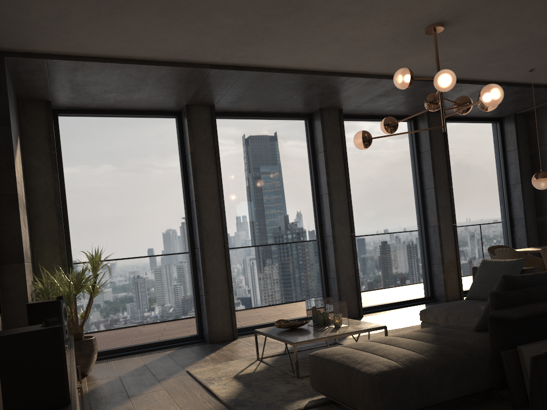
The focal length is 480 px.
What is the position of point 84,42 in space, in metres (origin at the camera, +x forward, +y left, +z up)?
(4.30, 1.65, 1.41)

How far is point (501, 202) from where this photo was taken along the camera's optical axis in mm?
8475

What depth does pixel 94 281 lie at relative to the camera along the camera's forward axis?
4.85 meters

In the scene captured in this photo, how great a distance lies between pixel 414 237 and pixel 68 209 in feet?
16.7

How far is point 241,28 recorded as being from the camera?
4348 millimetres

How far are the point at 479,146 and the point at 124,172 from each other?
5.97 meters

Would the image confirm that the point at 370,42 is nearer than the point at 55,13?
No

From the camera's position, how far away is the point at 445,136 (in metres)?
7.74

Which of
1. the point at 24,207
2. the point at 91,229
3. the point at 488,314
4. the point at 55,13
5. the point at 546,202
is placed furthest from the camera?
the point at 546,202

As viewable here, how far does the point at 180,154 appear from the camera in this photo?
629 centimetres

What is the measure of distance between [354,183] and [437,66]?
9.28ft

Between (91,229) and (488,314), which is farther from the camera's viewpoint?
(91,229)

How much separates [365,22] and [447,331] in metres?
2.81

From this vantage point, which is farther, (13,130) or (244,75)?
(244,75)

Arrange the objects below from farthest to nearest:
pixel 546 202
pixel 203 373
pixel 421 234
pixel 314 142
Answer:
pixel 546 202 > pixel 421 234 > pixel 314 142 > pixel 203 373

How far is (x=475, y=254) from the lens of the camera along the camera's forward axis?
26.6ft

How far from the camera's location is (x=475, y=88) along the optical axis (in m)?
6.68

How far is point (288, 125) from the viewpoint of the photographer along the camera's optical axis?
22.9ft

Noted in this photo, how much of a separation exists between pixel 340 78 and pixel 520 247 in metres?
4.90

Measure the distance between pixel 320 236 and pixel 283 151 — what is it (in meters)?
1.33

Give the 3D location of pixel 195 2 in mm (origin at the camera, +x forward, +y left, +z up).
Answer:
(3834, 598, 1554)

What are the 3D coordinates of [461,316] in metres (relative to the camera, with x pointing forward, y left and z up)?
(4.30, -1.73, -1.02)

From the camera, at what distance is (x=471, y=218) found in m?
8.16
